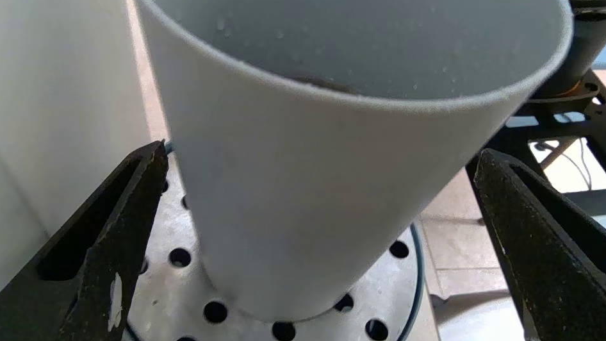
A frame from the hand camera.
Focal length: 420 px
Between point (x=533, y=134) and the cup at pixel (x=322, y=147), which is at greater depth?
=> point (x=533, y=134)
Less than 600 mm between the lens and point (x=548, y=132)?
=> Yes.
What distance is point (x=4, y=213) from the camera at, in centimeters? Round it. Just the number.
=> 8
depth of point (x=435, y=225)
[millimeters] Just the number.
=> 1227
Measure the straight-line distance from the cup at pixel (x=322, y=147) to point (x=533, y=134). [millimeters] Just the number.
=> 368
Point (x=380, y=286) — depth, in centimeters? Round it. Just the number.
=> 16
